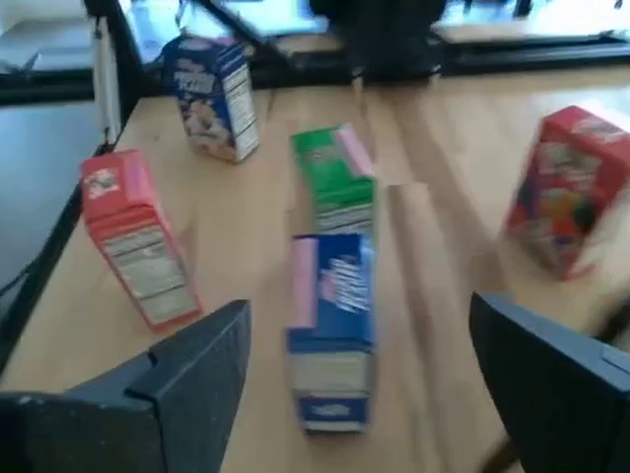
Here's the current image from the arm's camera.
[INFO] camera range to pixel (154, 229): 273 millimeters.
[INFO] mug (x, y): Mug not found.
[INFO] dist the blue box at (335, 322) to pixel (72, 301): 277 millimeters.
